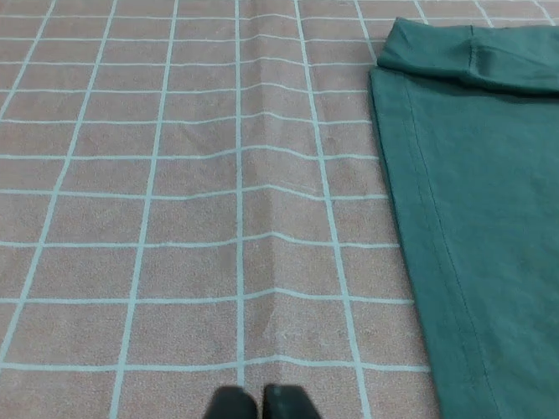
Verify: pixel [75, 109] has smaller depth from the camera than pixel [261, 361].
No

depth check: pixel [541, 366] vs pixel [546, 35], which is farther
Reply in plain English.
Between pixel [541, 366] and pixel [546, 35], the more distant from the lens is pixel [546, 35].

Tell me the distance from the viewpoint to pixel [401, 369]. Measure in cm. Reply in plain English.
Judging by eye, pixel [401, 369] is 30.0 centimeters from the camera.

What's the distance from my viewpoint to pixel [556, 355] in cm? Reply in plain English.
The depth of pixel [556, 355] is 31.1 centimeters.

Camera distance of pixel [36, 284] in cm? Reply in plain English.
Pixel [36, 284] lies at roughly 33.3 centimeters from the camera.

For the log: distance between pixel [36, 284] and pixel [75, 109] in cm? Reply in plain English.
The distance from pixel [36, 284] to pixel [75, 109] is 16.2 centimeters.

